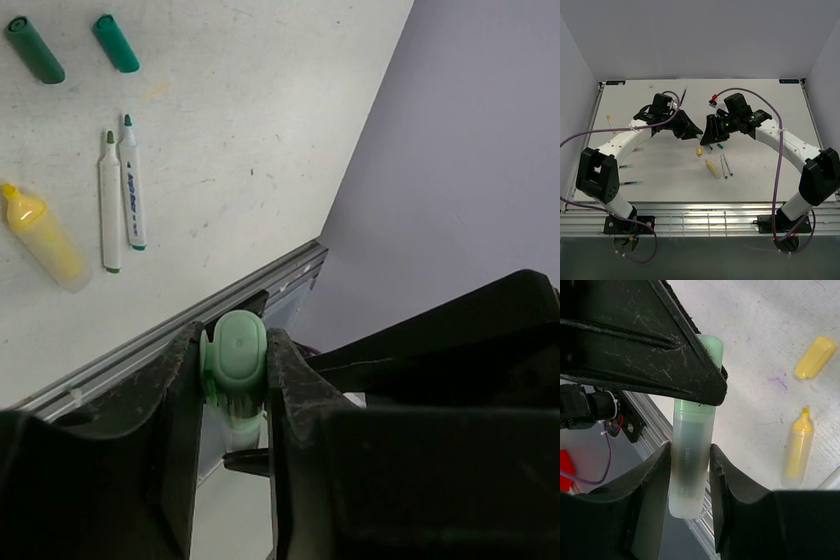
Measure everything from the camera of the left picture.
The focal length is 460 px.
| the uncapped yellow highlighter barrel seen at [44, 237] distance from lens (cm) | 26.2 |
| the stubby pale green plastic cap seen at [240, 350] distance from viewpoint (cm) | 12.3 |
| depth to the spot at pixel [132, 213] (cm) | 32.8 |
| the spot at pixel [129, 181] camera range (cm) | 30.9 |
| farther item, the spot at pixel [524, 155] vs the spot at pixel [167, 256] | spot at pixel [524, 155] |
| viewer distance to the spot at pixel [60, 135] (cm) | 25.3 |
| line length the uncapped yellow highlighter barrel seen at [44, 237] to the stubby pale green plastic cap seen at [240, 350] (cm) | 19.4 |
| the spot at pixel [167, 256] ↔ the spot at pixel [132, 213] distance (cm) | 8.7 |
